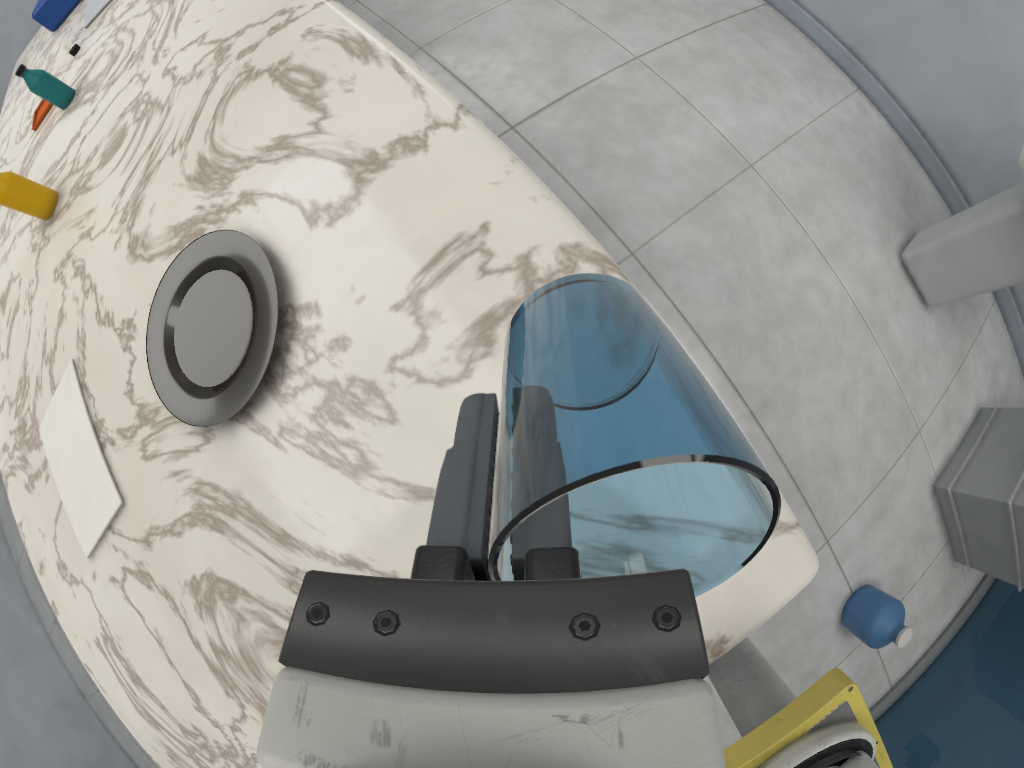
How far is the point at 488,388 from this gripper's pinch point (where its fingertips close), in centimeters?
24.3

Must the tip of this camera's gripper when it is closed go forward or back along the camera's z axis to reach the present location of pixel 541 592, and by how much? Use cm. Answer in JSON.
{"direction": "back", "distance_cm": 6.7}

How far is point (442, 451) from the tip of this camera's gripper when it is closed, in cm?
25.6

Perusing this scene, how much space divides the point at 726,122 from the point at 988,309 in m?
1.58

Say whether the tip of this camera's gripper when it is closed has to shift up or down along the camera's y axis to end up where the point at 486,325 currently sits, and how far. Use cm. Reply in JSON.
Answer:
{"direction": "up", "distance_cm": 6.0}

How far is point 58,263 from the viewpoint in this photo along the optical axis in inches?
17.42

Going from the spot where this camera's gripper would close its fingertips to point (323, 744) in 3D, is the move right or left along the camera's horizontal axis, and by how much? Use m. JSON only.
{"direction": "left", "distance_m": 0.026}

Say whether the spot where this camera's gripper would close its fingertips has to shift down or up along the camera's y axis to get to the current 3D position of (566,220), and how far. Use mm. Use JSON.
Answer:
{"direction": "up", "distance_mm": 159}

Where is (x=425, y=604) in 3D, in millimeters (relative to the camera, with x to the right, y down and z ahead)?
(-14, 36, 63)

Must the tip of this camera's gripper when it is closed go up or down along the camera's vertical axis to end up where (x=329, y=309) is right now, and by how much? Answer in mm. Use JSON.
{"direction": "up", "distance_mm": 81}

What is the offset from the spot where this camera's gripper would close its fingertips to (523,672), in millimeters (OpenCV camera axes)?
(3, 33, -77)

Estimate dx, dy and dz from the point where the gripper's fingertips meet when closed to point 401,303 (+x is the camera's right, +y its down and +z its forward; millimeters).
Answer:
(-101, -83, 251)

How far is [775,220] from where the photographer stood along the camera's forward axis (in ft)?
3.94

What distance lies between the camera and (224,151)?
0.41 meters

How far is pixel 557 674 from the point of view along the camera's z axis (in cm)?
5.2

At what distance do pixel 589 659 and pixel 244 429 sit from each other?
0.45 m

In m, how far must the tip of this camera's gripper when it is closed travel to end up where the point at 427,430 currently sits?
0.26

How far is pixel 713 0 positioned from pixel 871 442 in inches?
77.95

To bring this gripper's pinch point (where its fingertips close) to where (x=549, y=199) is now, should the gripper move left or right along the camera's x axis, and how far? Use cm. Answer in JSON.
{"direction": "right", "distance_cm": 3.6}

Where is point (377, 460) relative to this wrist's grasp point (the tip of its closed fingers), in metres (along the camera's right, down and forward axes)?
(-0.123, 0.062, 0.248)
